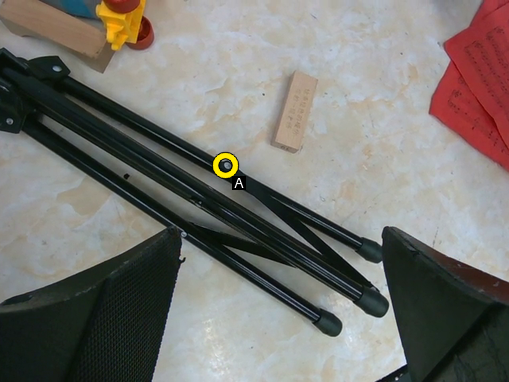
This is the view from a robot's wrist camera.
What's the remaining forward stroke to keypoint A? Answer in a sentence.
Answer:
Looking down the gripper's axis, the fingertips are behind keypoint A by 117 mm.
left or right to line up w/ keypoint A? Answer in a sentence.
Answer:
From the hand's current position, keypoint A is to the left.
